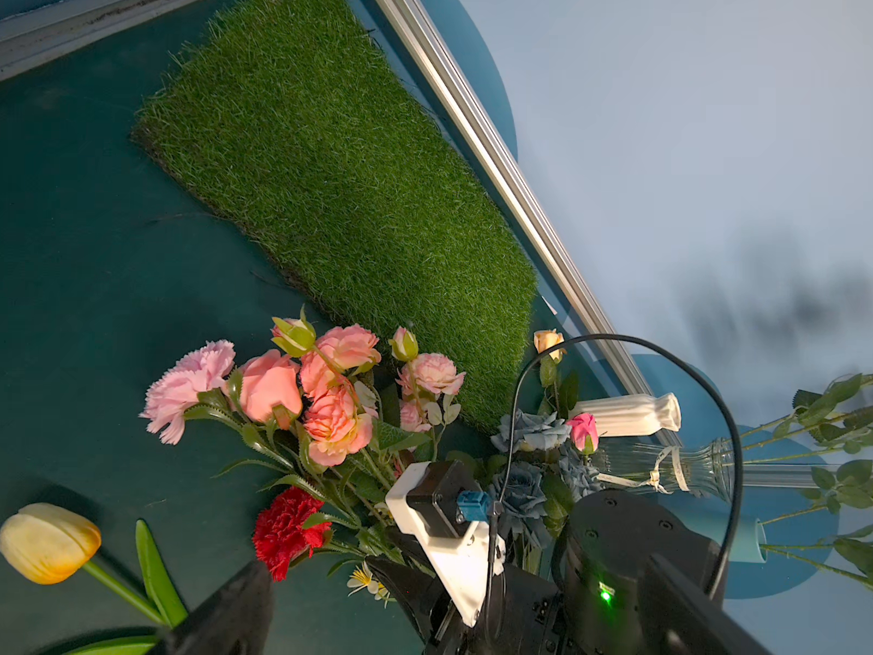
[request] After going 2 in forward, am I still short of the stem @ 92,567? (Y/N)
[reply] Y
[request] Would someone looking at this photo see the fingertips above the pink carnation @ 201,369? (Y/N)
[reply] N.
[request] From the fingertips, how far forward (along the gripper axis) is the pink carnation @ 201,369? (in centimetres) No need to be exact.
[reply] Something like 15 cm.
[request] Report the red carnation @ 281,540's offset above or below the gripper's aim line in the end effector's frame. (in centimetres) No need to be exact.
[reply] In the gripper frame, the vertical correction needed to align with the red carnation @ 281,540 is 15 cm down.
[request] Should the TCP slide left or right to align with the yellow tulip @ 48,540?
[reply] I'm going with left.
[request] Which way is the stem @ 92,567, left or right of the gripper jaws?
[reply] Should be left.
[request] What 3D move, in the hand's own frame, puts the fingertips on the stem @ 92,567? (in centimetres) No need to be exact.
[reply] In the end effector's own frame, reaching the stem @ 92,567 takes a move of 23 cm to the left, 13 cm down and 9 cm forward.
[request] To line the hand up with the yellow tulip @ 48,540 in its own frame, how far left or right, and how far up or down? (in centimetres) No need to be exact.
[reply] The in-plane displacement from the gripper axis to the yellow tulip @ 48,540 amounts to 23 cm to the left and 9 cm down.
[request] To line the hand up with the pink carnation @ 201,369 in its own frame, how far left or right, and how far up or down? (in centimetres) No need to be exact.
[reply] Move the gripper 17 cm to the left and 3 cm down.
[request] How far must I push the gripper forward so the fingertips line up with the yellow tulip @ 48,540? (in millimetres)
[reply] 78 mm or so.
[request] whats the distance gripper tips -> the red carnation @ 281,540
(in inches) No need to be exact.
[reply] approx 9 in
